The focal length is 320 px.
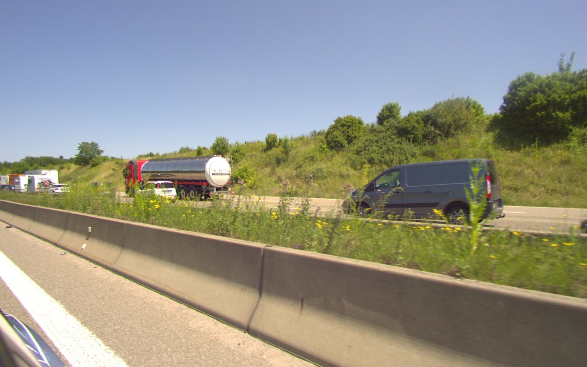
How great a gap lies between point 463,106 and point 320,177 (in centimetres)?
1450

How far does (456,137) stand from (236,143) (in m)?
30.2

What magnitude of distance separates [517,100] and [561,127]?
3.89m

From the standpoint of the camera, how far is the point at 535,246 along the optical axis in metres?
2.95

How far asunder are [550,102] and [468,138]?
637 cm

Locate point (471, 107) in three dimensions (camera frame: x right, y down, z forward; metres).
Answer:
(19.23, -8.04, 35.10)

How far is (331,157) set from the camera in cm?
3580

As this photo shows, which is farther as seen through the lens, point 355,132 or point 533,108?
point 355,132

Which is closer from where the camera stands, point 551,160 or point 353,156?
point 551,160

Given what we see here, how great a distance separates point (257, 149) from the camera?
48.0 m

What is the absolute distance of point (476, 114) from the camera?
35.1 metres

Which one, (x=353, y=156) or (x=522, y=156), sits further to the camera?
(x=353, y=156)

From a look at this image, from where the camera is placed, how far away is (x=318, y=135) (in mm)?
43835

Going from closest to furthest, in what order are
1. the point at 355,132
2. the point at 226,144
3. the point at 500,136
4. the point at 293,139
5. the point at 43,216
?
the point at 43,216, the point at 500,136, the point at 355,132, the point at 293,139, the point at 226,144

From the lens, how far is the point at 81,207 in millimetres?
9357

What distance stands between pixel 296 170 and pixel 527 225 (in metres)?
27.7

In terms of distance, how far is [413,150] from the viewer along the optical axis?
2922cm

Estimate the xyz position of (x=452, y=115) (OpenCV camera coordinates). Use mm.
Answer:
(14890, -6180, 30347)

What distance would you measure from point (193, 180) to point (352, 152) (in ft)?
56.8

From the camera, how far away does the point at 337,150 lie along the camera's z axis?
119 ft

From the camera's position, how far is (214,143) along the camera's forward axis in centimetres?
5270

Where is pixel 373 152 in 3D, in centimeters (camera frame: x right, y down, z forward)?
(785, -296, 3153)

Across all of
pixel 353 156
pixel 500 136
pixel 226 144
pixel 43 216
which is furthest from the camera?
pixel 226 144
